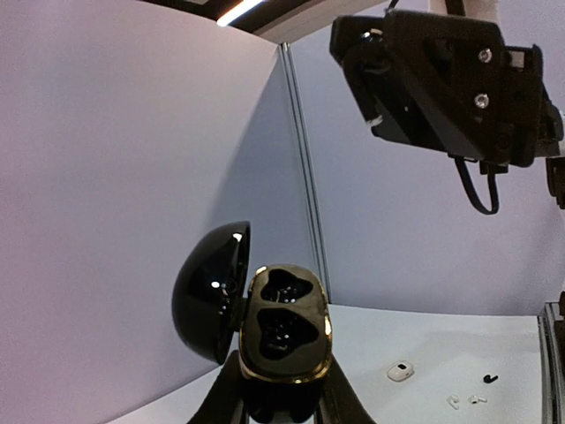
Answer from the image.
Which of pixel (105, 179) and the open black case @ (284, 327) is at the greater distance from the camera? Ranking pixel (105, 179) and the open black case @ (284, 327) by depth, the farther comes out as pixel (105, 179).
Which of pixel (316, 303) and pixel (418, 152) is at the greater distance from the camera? Ranking pixel (316, 303) and pixel (418, 152) by depth, the farther comes out as pixel (418, 152).
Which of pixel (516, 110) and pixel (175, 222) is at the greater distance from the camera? Ranking pixel (516, 110) and pixel (175, 222) by depth, the farther comes out as pixel (175, 222).
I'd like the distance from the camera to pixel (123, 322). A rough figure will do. Looking through the camera, pixel (123, 322) is about 520 millimeters away.
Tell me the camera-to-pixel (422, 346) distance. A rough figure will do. The distance from the camera to pixel (422, 346) is 595 millimeters.
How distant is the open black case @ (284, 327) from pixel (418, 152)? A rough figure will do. From pixel (418, 152) to the open black case @ (284, 327) it is 817 millimeters.
